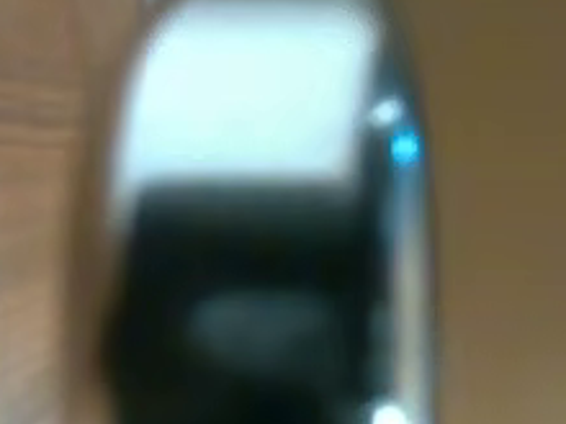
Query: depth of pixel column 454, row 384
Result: 905 millimeters
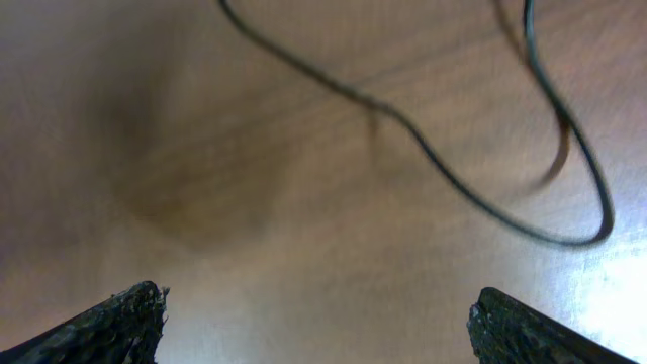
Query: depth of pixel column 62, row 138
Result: 280 millimeters
